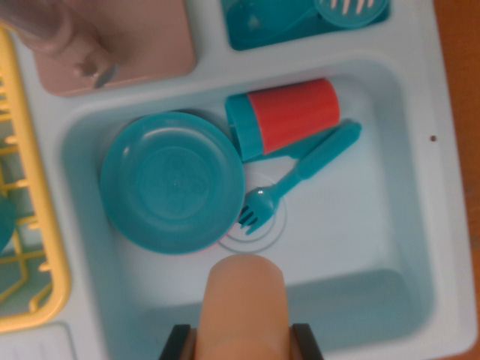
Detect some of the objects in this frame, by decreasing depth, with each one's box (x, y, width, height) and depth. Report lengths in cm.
toy sink: [0, 0, 477, 360], 33.2 cm
teal slotted spatula: [238, 122, 124, 113], 32.6 cm
teal plate: [100, 112, 145, 142], 31.9 cm
red and teal cup: [226, 79, 114, 82], 28.7 cm
yellow dish rack: [0, 26, 71, 306], 26.9 cm
brown toy faucet: [0, 0, 117, 88], 19.4 cm

